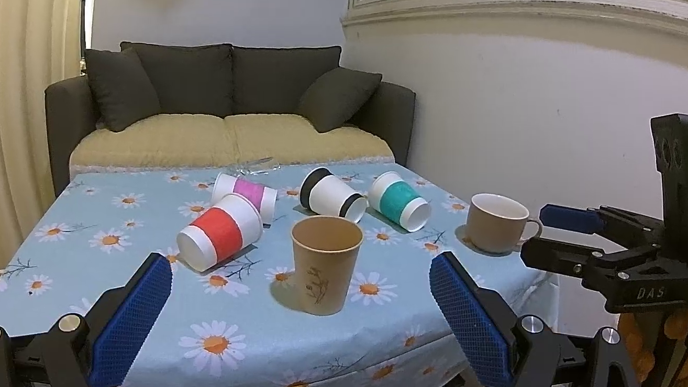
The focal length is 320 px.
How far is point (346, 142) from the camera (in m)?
1.178
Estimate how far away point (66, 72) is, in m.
1.309
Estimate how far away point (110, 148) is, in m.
0.910
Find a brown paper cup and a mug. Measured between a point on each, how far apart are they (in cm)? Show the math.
Brown paper cup: pixel (317, 289), depth: about 29.7 cm
Mug: pixel (497, 221), depth: about 40.5 cm
Offset in the image plane: about 27.1 cm
Depth offset = 40.5 - 29.7 = 10.8 cm
Distance = sqrt(offset in the image plane^2 + depth offset^2) = sqrt(27.1^2 + 10.8^2) = 29.2 cm
